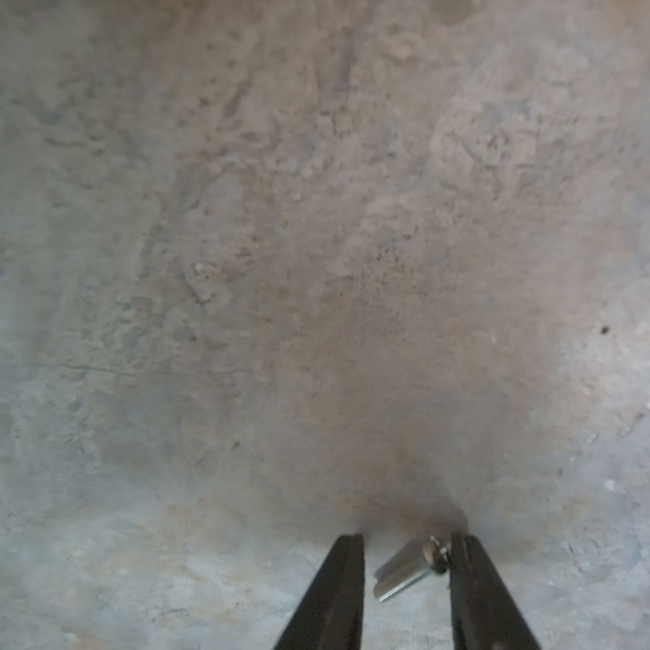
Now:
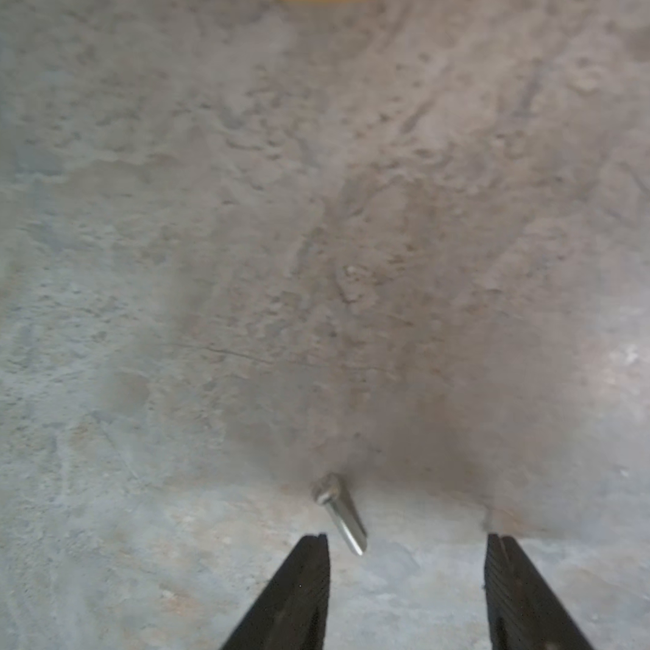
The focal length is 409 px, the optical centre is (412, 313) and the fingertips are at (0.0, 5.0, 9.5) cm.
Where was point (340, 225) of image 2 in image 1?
[179, 220]
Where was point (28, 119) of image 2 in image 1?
out of view
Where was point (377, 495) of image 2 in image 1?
[268, 506]
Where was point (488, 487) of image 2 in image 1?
[377, 485]
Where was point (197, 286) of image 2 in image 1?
[42, 299]
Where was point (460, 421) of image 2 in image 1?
[338, 419]
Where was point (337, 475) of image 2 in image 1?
[224, 489]
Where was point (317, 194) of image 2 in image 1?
[149, 189]
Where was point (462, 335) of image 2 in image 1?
[323, 328]
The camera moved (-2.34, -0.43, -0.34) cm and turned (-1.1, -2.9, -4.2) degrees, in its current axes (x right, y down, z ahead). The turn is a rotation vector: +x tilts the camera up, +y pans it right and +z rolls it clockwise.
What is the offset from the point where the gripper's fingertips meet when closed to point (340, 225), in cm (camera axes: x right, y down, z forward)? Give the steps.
Match in image 1: (179, 220)
Lens distortion: small
Without the rotation = (179, 220) rotated by (1.1, 2.9, 4.2) degrees = (212, 199)
Disparity in x = 212 − 340 = -128 px
Pixels from centre = 212 − 412 = -200 px
Depth = (focal length × move right − pixels from centre × move ahead) / disparity = (409 × (-2.34) − (-200) × (-0.34)) / (-128) = (-957.06 − 68) / (-128) = -1025.06 / (-128) = 8.0 cm
Right of the camera = (x − centre x) × depth / focal length = (340 − 412) × 8.0 / 409 = -1.4 cm
Down from the camera = (y − centre y) × depth / focal length = (225 − 313) × 8.0 / 409 = -1.7 cm
From the fingertips = (right, down, depth) − fingertips = (-1.4, -1.7, 8.0) − (0.0, 5.0, 9.5) = (-1.4, -6.7, -1.5) cm
If I closed now, would that point be between the fingertips? no
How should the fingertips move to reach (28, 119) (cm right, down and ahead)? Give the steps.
Match in image 1: out of view, so can't triangulate
Estimated depth ≈ 8.4 cm
Right of the camera ≈ -7.9 cm
Down from the camera ≈ -3.8 cm
From the fingertips = (right, down, depth) − fingertips = (-7.9, -3.8, 8.4) − (0.0, 5.0, 9.5) = (-7.9, -8.8, -1.1) cm
If I closed now, would that point be between the fingertips? no
